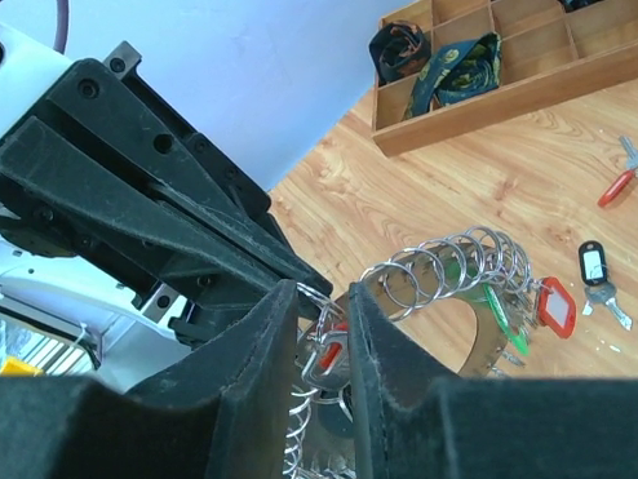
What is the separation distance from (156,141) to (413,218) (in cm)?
45.9

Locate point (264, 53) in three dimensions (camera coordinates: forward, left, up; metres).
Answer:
(0.753, 0.082, 0.280)

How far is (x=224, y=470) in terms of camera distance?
6.7 cm

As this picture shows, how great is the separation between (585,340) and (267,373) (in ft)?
1.376

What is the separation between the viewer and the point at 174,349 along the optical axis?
74.1 cm

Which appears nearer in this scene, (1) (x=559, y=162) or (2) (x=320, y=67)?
(1) (x=559, y=162)

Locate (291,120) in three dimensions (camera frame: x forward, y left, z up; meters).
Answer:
(0.831, 0.045, 0.197)

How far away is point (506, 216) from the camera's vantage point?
0.540m

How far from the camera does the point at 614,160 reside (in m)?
0.500

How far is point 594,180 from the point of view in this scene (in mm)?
503

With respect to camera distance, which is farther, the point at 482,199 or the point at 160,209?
the point at 482,199

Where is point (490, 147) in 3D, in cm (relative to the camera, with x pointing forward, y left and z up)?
(60.0, -20.9, 11.2)

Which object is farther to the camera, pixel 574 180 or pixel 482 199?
pixel 482 199

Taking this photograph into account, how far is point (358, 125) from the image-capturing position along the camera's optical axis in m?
0.763

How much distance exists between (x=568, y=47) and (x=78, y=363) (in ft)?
2.860

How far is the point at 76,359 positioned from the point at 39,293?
14.5 cm

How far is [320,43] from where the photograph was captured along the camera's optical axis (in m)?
0.784

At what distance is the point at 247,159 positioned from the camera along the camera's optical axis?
32.63 inches

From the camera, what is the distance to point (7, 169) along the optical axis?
173 millimetres

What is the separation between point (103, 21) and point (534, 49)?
543mm

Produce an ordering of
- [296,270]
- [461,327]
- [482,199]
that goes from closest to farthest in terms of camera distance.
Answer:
[296,270]
[461,327]
[482,199]

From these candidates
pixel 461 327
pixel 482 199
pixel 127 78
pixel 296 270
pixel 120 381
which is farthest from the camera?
pixel 120 381

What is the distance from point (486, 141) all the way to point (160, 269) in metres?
0.498
